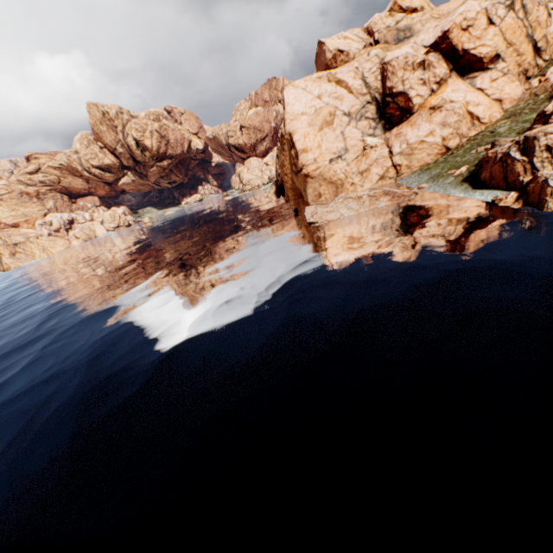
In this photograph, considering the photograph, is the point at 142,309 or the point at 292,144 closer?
the point at 142,309

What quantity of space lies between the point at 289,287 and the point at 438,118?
39.2 m

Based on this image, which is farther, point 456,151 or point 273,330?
point 456,151

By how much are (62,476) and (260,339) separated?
9.46m

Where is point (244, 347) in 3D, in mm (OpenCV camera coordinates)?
(-1662, 3756, 14570)

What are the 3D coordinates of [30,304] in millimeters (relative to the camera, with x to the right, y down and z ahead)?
(-34284, 3917, 38562)

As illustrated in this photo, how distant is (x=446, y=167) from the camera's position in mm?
34250

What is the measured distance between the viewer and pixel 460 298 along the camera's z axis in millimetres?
13164

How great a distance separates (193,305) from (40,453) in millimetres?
11715

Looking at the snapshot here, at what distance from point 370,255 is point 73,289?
4082cm

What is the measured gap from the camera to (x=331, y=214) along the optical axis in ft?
106

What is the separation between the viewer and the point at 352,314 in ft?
47.4

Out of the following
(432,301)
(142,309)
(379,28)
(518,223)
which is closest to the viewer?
(432,301)

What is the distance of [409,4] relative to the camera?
197 feet

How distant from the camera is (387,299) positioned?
1481cm

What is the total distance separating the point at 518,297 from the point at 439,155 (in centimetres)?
3446

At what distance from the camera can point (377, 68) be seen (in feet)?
159

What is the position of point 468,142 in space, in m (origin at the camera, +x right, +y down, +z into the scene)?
(25.84, -18.06, 37.16)

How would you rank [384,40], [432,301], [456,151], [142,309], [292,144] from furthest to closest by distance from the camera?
1. [384,40]
2. [292,144]
3. [456,151]
4. [142,309]
5. [432,301]

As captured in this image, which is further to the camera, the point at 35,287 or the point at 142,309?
the point at 35,287

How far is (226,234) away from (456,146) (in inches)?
1372

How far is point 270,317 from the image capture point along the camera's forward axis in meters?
16.6

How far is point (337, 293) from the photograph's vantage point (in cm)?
1694
